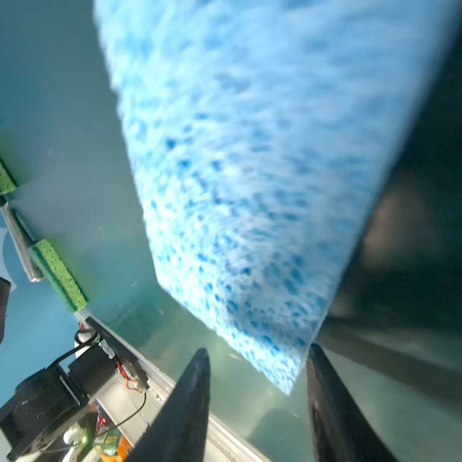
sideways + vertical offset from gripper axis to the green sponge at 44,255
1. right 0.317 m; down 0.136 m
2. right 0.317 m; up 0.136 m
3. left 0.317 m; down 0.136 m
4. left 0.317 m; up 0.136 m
3

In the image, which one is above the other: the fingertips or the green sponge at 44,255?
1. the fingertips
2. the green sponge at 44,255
2

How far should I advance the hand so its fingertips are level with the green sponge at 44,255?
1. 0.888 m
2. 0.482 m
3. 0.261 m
3

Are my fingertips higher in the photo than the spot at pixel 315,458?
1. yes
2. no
1

